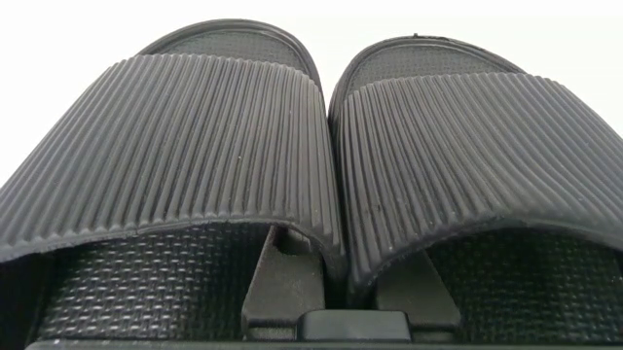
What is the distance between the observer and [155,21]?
0.243m
